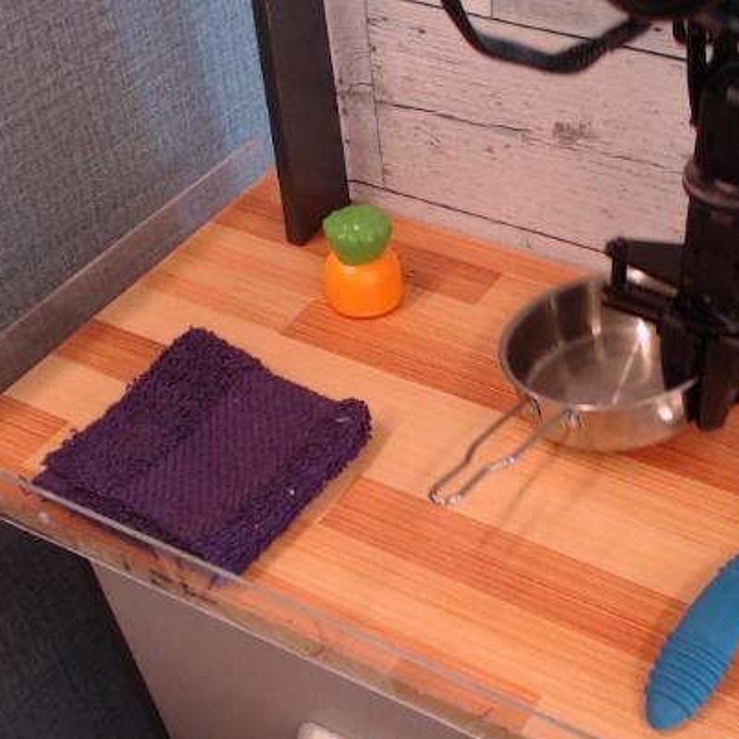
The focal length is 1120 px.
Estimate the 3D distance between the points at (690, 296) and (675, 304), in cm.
0.6
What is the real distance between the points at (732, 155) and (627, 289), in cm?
8.6
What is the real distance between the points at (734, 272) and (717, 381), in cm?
4.9
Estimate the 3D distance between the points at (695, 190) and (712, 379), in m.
0.083
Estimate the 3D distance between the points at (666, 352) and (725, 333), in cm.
2.6
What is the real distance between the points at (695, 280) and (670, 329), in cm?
2.5
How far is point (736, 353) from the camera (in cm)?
42.7
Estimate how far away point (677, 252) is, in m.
0.443
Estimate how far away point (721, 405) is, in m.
0.448
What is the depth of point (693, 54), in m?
0.371
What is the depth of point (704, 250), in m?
0.412
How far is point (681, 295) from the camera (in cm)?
44.0
